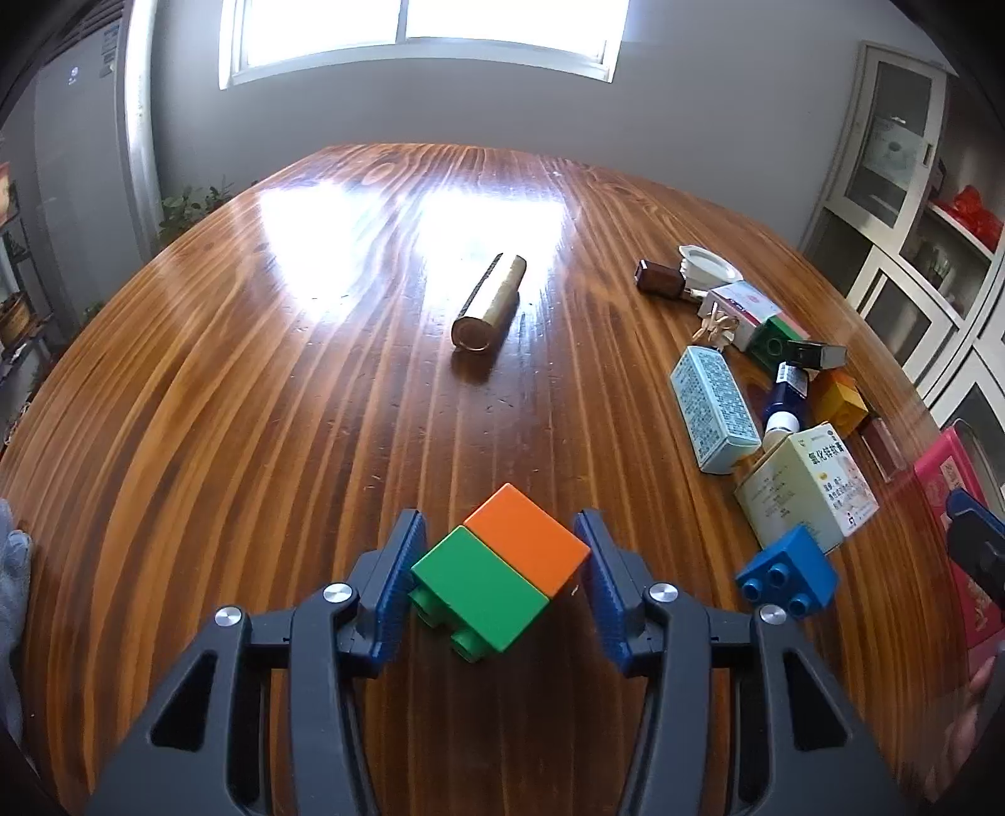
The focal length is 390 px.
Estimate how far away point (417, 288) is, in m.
0.230
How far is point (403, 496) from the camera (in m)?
0.138
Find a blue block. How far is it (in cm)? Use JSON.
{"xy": [793, 576], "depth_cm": 10.0}
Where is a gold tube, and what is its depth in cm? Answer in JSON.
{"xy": [483, 316], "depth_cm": 18.1}
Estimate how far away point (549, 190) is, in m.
0.425
